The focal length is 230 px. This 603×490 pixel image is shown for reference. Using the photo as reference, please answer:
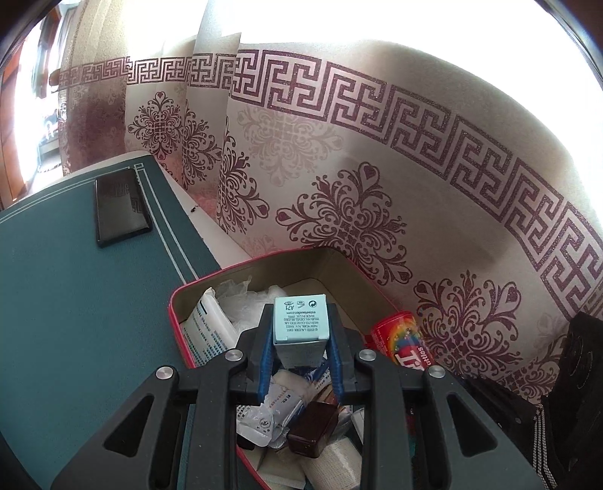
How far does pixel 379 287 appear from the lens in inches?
8.76

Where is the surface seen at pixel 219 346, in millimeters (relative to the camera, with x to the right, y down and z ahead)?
(-51, 61, 136)

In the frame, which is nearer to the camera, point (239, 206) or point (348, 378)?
point (348, 378)

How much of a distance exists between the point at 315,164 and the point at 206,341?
0.161 m

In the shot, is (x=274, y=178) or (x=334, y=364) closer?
(x=334, y=364)

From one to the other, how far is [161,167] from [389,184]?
371mm

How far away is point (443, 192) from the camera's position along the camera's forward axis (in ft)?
0.462

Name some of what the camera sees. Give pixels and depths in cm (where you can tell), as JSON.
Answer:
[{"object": "phone", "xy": [119, 205], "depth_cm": 24.1}, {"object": "tin", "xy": [177, 320]}, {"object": "small box", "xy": [300, 319], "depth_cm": 9.8}, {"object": "counter", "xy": [75, 302]}, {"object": "curtain", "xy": [377, 158], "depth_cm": 16.5}]

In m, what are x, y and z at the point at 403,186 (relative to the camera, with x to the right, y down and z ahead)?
(0.082, -0.051, 0.161)

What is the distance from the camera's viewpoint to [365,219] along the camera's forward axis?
203mm

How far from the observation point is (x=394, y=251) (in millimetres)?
193

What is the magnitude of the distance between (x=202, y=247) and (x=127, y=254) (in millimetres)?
93

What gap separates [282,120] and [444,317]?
0.214m

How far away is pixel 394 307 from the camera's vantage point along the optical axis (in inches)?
8.04

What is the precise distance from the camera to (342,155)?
18.1 cm

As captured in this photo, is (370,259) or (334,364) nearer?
(334,364)

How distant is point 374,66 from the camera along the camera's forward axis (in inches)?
4.91

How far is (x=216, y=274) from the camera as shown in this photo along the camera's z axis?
0.169 m
